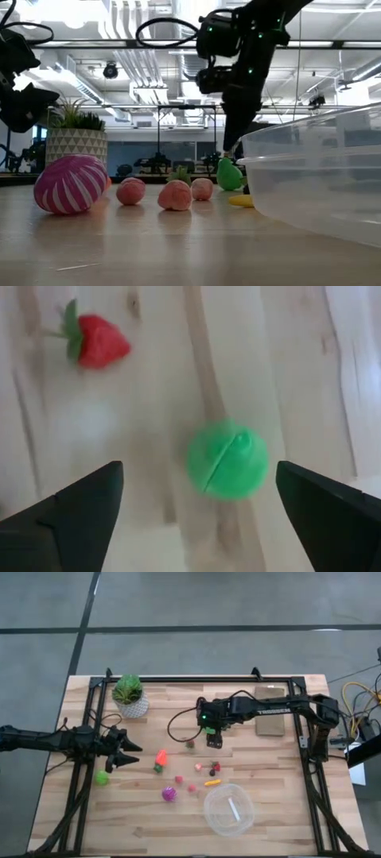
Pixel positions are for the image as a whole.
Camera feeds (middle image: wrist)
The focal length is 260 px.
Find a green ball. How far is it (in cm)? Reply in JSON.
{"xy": [227, 458], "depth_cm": 15.5}
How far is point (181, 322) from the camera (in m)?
0.182
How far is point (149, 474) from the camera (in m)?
0.181
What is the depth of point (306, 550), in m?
0.090
